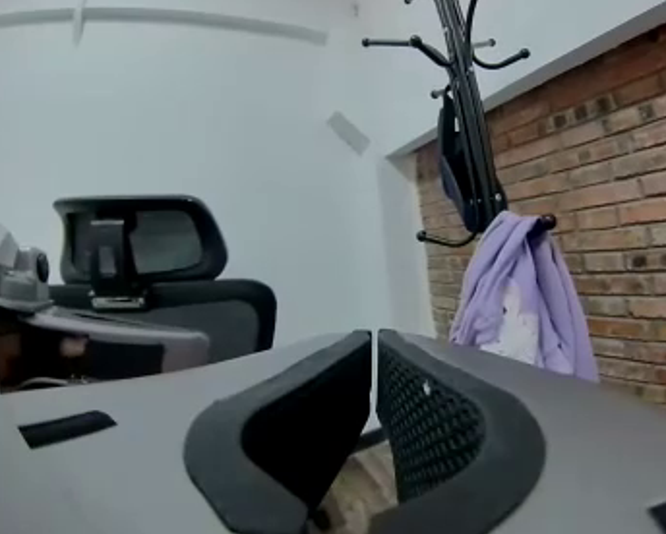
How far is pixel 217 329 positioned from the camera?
0.554m

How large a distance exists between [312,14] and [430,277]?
1.464 meters

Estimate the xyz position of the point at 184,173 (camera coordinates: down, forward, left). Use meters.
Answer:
(-0.352, 1.097, 0.610)

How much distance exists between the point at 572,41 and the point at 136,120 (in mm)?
1513

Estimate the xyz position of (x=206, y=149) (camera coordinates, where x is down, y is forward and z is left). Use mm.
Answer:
(-461, 1116, 541)

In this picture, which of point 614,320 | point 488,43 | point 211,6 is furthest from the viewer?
point 211,6

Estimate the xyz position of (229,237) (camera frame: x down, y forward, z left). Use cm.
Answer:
(-10.9, 116.6, 41.8)

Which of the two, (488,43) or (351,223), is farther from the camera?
(351,223)

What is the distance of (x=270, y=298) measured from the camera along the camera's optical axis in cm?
57.6

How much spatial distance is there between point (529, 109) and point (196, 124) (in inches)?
49.82

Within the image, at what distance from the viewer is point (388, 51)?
1.027 m

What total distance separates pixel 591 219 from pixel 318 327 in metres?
1.062

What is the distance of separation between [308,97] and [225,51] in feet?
1.517

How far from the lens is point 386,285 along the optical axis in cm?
128.1

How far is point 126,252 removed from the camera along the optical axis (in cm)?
42.5

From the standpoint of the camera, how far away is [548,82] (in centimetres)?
58.5

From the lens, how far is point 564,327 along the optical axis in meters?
0.346

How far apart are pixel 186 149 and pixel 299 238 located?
59.9cm

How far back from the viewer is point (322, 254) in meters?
1.277

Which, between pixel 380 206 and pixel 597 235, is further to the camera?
pixel 380 206

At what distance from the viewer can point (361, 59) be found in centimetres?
123.0

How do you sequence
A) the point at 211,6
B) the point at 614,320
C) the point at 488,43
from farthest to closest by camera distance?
the point at 211,6
the point at 614,320
the point at 488,43

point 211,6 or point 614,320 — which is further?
point 211,6
